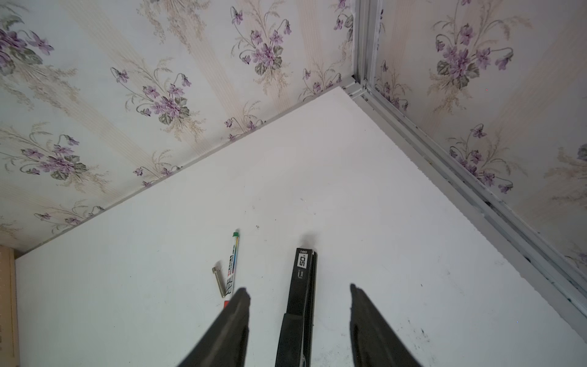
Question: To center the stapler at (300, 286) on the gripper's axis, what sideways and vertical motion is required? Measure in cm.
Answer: Go 0.8 cm to the right and 14.9 cm down.

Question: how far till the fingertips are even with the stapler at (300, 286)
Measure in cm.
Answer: Still 12.5 cm.

